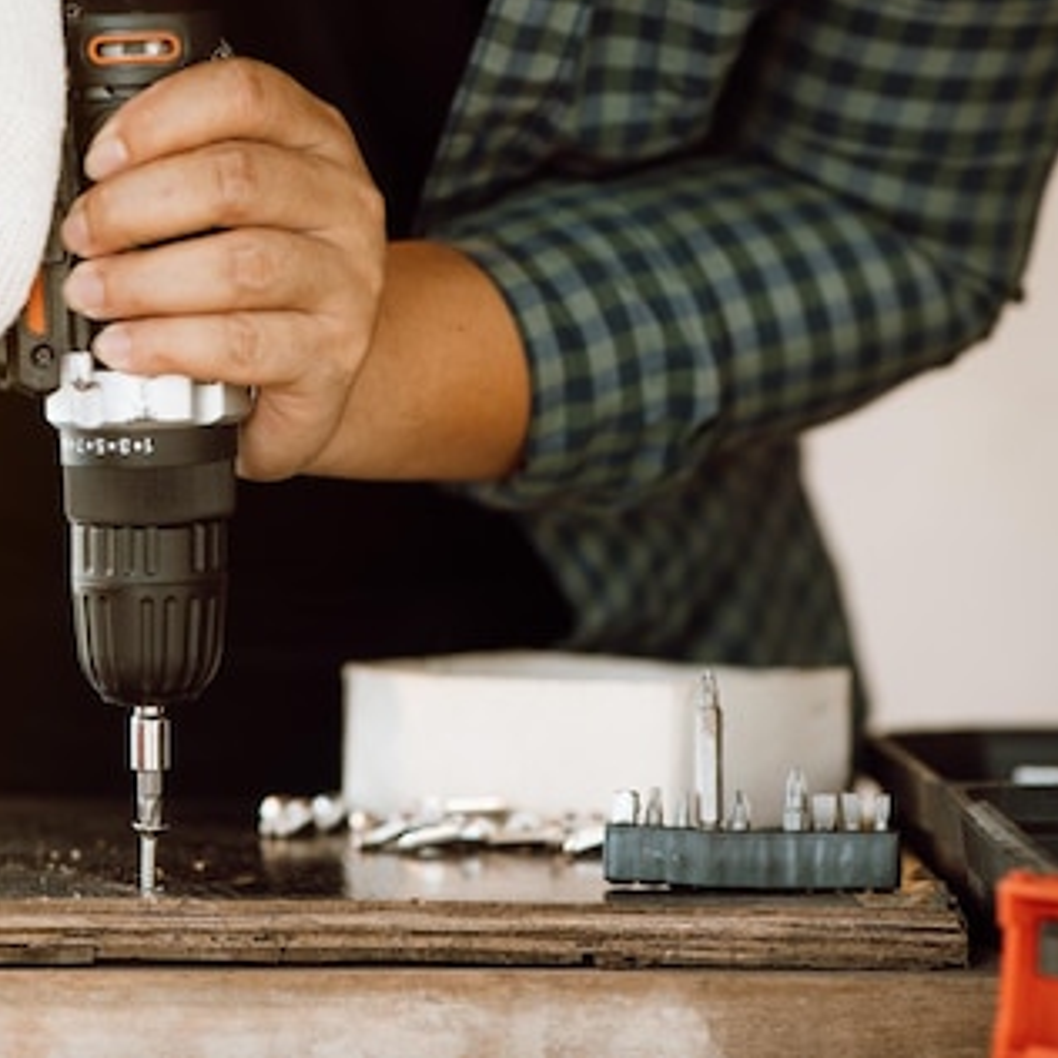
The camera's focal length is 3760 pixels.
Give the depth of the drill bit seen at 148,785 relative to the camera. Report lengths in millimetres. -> Along the camera's viewing axis, the drill bit seen at 148,785 is 911 mm out.
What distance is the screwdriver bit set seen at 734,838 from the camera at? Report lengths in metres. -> The screwdriver bit set seen at 734,838 has a depth from the camera of 0.855 m.
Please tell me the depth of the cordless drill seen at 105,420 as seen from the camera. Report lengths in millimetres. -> The camera sees the cordless drill seen at 105,420 at a depth of 875 mm.
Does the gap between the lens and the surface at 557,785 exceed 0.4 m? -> yes
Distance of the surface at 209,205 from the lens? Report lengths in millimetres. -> The surface at 209,205 is at a depth of 884 mm.
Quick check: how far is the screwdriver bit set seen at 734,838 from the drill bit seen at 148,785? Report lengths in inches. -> The distance from the screwdriver bit set seen at 734,838 to the drill bit seen at 148,785 is 5.7 in.
